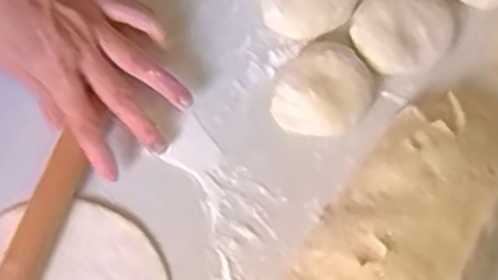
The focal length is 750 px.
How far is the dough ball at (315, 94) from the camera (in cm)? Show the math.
Endpoints: (273, 88), (376, 88)
Real size: about 7.6 cm
Apparent size = 376 - 273 = 103 px
Distance from the camera = focal length * real size / apparent size = 750 * 7.6 / 103 = 55.3 cm
